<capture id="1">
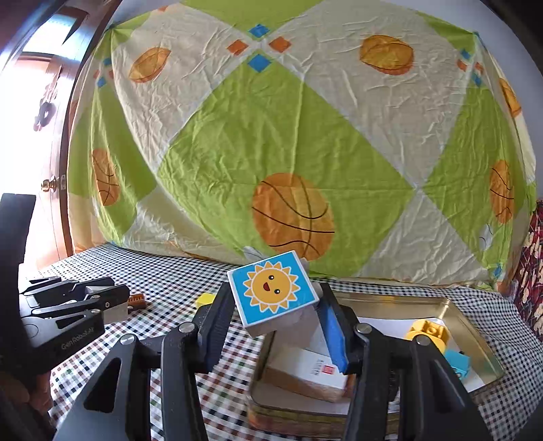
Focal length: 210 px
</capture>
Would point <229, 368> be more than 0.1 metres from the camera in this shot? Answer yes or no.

Yes

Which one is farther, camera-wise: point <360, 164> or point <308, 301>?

Point <360, 164>

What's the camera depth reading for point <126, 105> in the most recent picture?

0.354 metres

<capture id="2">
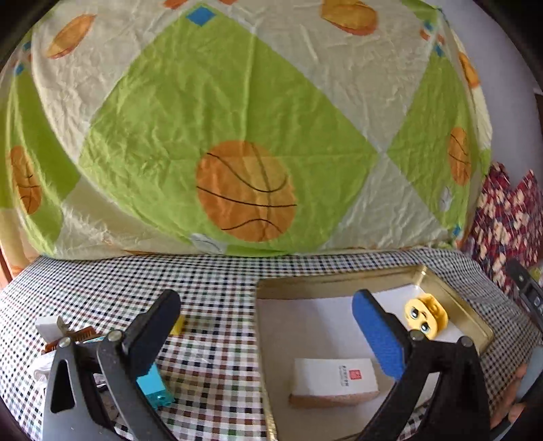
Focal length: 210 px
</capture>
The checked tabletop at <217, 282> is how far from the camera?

0.311 metres

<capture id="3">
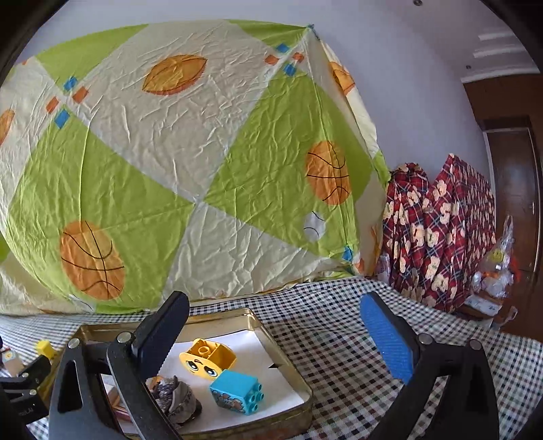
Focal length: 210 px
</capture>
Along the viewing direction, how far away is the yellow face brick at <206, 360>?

0.180 metres

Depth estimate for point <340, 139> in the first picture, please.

0.327 metres

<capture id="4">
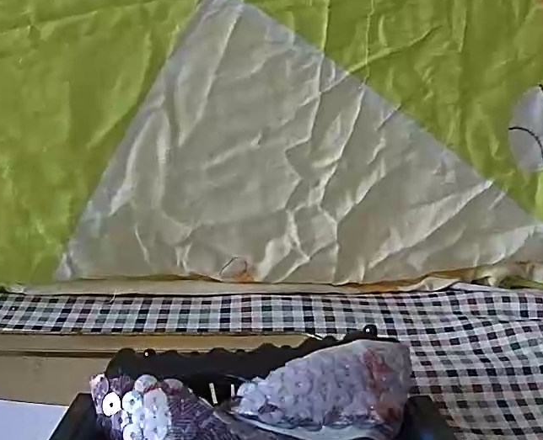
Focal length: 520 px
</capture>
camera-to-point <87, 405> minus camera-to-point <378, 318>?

-0.245 metres

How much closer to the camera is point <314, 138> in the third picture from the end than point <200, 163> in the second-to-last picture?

0.074 metres

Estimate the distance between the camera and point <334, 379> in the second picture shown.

0.135 metres

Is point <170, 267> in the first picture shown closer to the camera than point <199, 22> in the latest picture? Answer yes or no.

No

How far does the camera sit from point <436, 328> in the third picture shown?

0.225 metres

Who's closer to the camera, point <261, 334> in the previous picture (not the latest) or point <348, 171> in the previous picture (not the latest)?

Point <261, 334> in the previous picture (not the latest)

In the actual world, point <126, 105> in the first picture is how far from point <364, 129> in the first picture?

0.557 metres

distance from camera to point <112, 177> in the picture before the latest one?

0.288 metres

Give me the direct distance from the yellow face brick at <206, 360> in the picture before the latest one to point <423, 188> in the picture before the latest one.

0.794 metres

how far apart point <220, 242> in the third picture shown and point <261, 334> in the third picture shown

0.198 metres

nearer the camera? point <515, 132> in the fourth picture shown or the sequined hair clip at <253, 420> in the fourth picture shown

The sequined hair clip at <253, 420> in the fourth picture shown

